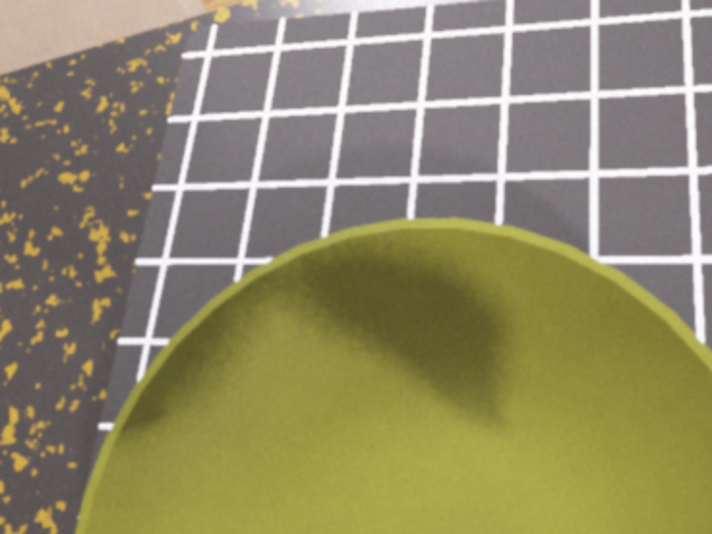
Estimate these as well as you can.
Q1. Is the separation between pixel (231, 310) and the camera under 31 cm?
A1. yep

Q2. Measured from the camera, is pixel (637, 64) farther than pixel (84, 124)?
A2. nope

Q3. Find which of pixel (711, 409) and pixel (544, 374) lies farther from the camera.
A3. pixel (544, 374)

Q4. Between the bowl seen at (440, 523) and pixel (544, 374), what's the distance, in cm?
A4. about 5 cm

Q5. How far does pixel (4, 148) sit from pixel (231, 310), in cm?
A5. about 16 cm

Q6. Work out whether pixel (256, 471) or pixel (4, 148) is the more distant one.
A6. pixel (4, 148)

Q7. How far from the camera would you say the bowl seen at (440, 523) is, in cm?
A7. about 17 cm

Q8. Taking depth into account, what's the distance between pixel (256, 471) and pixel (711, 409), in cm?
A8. about 13 cm

